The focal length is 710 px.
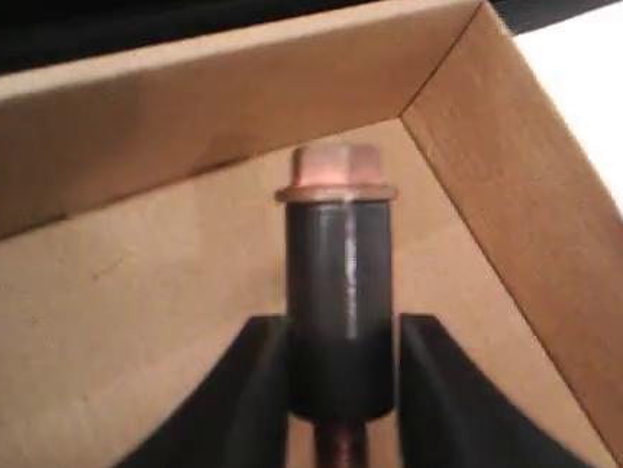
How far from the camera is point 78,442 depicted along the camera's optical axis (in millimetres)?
140

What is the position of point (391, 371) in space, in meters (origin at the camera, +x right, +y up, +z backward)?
(0.012, -0.021, -0.111)

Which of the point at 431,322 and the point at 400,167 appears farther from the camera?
the point at 400,167

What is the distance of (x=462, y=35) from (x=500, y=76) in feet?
0.051

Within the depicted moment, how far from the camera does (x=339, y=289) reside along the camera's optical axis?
107 mm

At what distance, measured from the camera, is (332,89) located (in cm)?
16.4

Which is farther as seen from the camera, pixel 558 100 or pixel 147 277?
pixel 558 100

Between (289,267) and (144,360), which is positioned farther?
(144,360)

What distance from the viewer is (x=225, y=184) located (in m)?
0.173

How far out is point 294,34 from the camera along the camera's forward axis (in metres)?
0.138

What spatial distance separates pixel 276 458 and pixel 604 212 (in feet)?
0.275

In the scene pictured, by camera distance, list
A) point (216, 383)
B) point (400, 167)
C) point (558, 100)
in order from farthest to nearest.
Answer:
point (558, 100) > point (400, 167) > point (216, 383)

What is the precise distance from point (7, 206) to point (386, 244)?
0.073 m

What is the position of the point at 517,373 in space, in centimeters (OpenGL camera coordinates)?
(5.1, -3.4, -18.0)

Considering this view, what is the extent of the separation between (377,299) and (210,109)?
6.0cm

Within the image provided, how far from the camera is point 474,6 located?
158 mm

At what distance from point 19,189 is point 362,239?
0.218ft

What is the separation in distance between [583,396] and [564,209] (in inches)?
1.94

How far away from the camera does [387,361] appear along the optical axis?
10.9 centimetres

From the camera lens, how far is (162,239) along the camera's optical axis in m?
0.162

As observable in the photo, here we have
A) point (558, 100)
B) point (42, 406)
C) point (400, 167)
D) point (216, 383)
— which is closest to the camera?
point (216, 383)

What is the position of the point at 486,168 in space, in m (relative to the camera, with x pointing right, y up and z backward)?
(0.043, 0.016, -0.174)

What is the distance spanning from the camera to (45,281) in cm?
14.9
